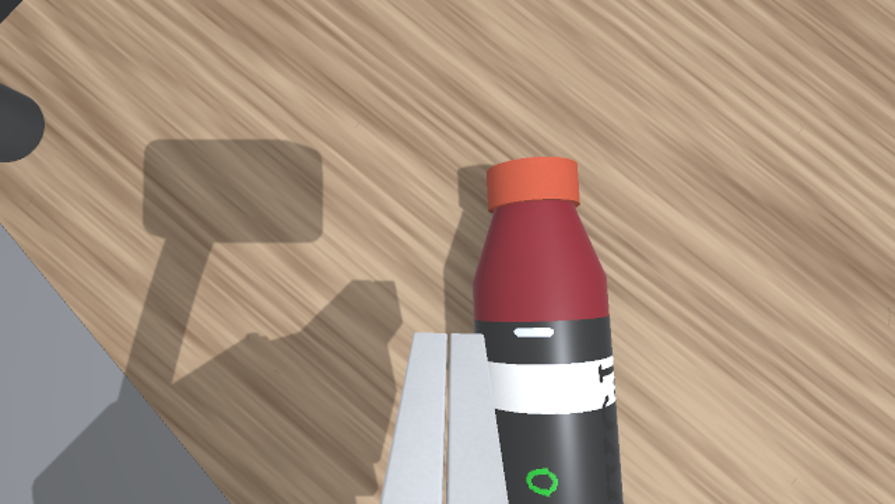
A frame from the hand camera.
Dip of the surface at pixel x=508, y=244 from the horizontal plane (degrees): 44°
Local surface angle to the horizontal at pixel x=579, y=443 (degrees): 12°
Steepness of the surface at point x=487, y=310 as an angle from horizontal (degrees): 60°
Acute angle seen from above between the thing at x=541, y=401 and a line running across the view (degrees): 88°
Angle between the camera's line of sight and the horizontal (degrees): 85°
